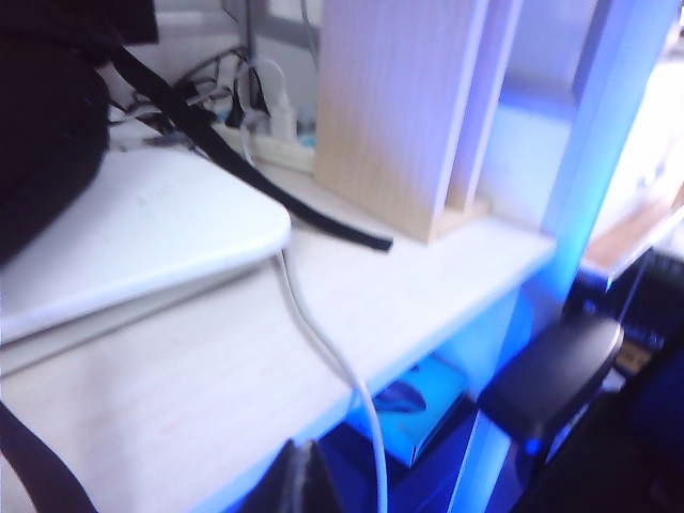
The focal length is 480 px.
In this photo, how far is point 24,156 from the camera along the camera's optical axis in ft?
1.12

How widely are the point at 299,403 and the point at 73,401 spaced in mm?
153

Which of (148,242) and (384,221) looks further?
(384,221)

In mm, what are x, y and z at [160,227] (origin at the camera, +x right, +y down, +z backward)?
(-163, -26, -417)

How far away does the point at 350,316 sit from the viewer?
1.397ft

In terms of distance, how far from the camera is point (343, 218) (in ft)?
1.89

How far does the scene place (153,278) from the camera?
0.37 meters

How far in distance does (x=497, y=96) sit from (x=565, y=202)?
142mm

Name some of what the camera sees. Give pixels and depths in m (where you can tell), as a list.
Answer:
- white cable (364, 391)
- dark backpack (42, 129): 0.362 m
- white flat slab (138, 234): 0.405 m
- white desk (214, 374): 0.360 m

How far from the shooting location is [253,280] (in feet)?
1.50

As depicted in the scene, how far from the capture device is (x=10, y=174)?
329 mm

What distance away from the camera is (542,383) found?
49.8 centimetres

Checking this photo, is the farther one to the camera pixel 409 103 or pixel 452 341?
pixel 452 341

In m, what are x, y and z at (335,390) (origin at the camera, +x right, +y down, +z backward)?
(-0.012, 0.098, -0.356)

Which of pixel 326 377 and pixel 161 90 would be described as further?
pixel 161 90

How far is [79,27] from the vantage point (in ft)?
1.40

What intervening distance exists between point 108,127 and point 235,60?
388mm

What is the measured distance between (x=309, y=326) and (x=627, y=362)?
44.48 inches
